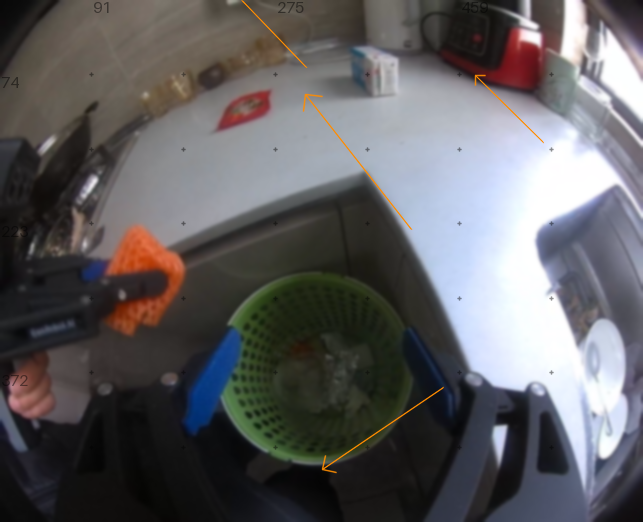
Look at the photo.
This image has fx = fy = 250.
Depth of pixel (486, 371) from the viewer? around 12.5 cm
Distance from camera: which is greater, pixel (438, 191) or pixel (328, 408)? pixel (328, 408)
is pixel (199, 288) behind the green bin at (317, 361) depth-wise nope
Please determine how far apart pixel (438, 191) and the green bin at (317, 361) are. around 41.2 cm
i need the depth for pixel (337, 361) around 49.2 cm
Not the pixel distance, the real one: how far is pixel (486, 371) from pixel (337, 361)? around 39.8 cm
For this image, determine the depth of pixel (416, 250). around 17.5 cm
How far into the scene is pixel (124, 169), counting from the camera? around 37.2 cm
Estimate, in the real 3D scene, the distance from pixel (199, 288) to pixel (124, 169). around 34.2 cm
